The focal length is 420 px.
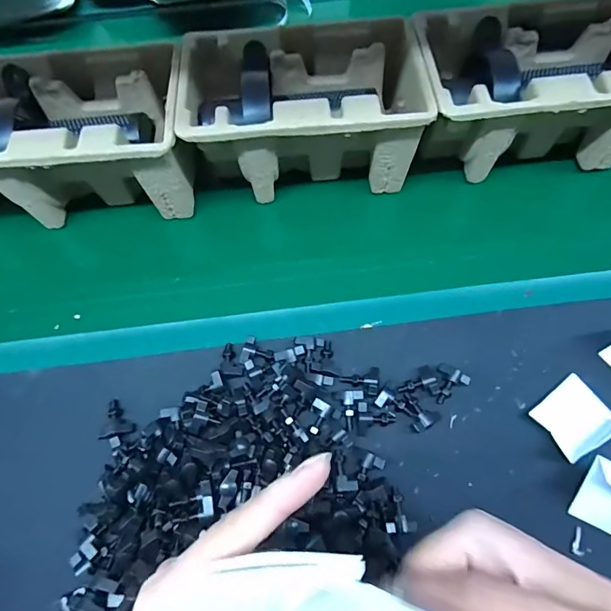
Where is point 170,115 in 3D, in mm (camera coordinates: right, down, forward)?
(-118, -166, 364)

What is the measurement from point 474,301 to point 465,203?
0.476 feet

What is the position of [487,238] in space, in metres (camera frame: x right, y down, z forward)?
(0.212, -0.078, 0.485)

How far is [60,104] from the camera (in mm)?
406

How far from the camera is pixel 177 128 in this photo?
0.358m

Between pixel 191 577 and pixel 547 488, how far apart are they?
0.933 ft

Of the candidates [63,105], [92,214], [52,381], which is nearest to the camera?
[52,381]

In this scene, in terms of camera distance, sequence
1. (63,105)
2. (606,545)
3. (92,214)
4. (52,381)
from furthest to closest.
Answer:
1. (92,214)
2. (63,105)
3. (52,381)
4. (606,545)

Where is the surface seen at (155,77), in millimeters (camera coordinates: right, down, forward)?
(-152, -230, 421)

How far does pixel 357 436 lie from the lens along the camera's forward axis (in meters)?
0.337

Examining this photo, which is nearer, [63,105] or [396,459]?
[396,459]

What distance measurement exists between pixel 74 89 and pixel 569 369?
0.532m

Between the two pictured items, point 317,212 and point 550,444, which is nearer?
point 550,444

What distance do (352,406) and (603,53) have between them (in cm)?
42.5

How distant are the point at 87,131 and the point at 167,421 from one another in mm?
255

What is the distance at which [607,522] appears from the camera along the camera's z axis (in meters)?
0.298

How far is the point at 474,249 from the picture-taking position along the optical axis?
487mm

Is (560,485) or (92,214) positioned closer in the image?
(560,485)

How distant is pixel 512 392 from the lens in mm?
348

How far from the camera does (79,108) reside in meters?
0.411

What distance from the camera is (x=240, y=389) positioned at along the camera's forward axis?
35.3cm

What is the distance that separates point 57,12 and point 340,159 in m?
0.481

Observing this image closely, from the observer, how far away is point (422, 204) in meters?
0.475
